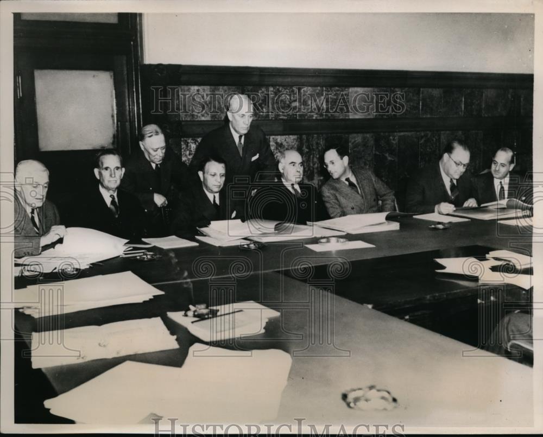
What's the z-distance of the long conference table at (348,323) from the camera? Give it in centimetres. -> The camera is 292 cm from the long conference table at (348,323).
